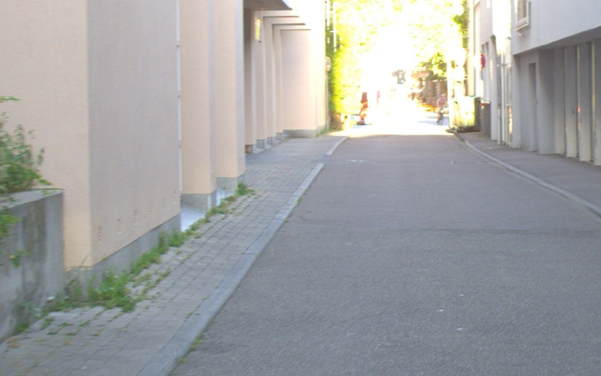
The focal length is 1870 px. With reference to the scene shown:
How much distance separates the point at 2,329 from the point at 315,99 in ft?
181

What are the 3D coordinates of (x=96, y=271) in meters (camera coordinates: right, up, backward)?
(-1.44, -0.59, -13.24)

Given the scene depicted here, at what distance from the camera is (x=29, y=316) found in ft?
37.7

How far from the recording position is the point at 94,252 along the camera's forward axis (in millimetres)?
13221

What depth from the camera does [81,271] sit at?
13213mm

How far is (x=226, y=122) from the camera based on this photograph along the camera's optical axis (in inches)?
902

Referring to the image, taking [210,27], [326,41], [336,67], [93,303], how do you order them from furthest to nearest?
1. [336,67]
2. [326,41]
3. [210,27]
4. [93,303]

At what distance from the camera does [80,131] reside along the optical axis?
43.3 feet

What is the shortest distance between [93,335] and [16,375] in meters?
1.79

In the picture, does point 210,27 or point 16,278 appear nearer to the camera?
point 16,278

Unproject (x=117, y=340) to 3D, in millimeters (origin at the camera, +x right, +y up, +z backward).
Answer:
(-1105, -916, -11336)

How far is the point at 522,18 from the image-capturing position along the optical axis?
5343cm

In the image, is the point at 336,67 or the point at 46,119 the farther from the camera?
the point at 336,67

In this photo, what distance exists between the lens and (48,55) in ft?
43.1

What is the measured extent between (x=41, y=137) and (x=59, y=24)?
81 centimetres

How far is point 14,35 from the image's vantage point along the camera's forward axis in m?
13.2

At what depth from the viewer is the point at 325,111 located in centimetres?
6548

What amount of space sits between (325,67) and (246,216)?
43.3 meters

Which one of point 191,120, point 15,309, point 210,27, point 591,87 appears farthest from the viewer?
point 591,87

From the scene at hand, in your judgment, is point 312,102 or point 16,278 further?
point 312,102

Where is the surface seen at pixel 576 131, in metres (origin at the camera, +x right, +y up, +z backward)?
(6.85, 1.41, -46.16)

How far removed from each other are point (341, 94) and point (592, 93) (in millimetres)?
32173

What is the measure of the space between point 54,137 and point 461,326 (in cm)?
315
